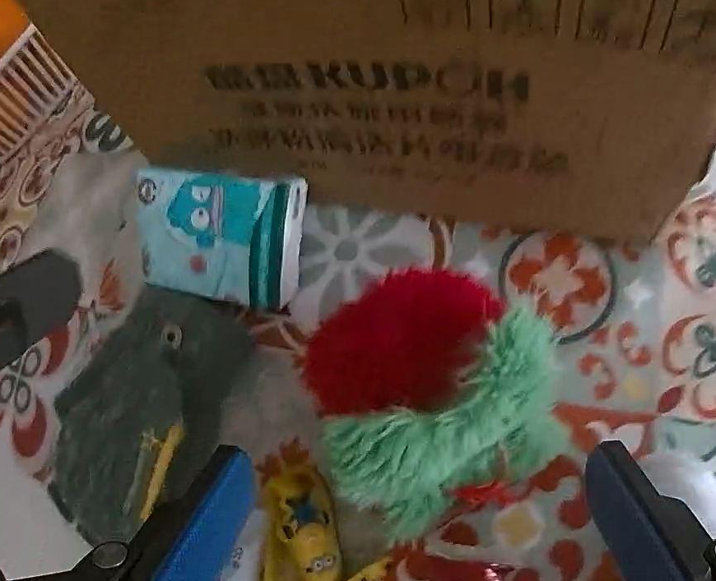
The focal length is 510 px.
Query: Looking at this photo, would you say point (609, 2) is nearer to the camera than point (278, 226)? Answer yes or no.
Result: yes
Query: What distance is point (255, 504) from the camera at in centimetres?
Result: 19.2
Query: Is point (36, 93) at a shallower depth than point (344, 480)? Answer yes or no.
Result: no
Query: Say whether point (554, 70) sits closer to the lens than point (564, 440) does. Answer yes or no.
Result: yes
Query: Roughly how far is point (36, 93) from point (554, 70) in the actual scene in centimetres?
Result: 36.6
